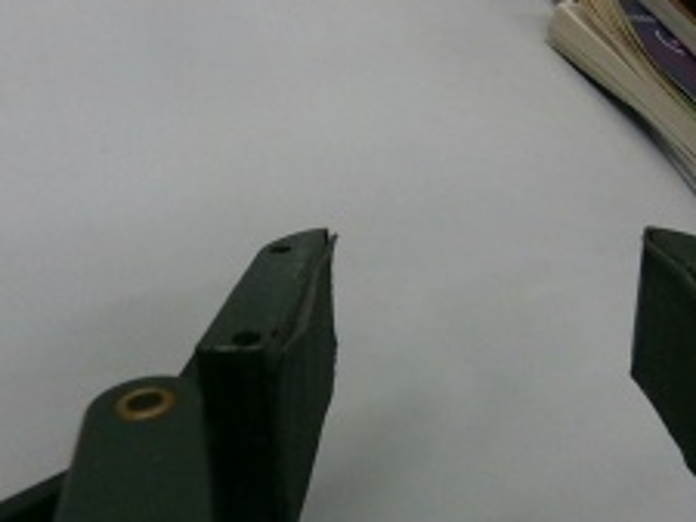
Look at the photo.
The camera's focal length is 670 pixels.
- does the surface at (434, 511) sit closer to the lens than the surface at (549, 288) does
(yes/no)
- Yes.
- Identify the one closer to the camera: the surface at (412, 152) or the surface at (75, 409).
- The surface at (75, 409).
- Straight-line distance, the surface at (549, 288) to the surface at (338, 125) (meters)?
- ~0.073 m.
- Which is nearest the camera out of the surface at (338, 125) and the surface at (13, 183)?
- The surface at (13, 183).
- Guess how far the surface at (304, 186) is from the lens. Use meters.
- ~0.170 m.
